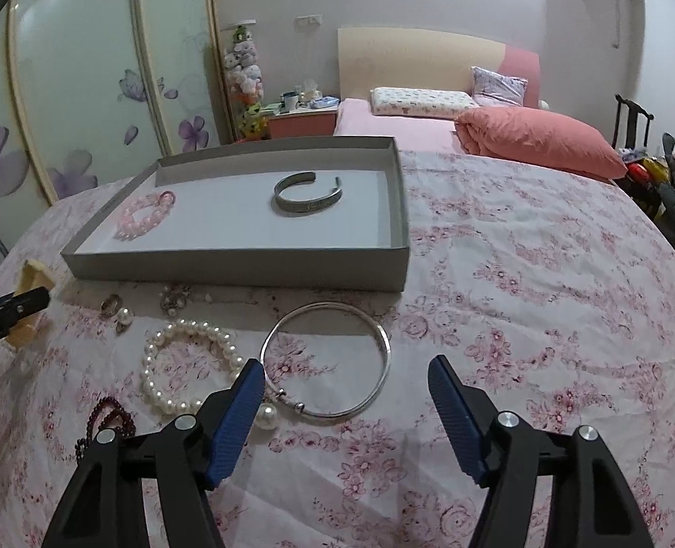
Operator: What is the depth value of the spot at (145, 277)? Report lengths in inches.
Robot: 7.8 in
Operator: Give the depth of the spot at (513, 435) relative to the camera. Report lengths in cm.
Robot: 5.9 cm
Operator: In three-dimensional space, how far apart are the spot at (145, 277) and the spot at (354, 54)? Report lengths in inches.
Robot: 80.2 in
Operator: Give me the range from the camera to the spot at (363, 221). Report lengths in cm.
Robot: 23.8 cm
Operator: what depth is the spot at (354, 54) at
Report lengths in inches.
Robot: 62.3 in
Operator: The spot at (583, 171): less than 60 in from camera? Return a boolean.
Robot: true
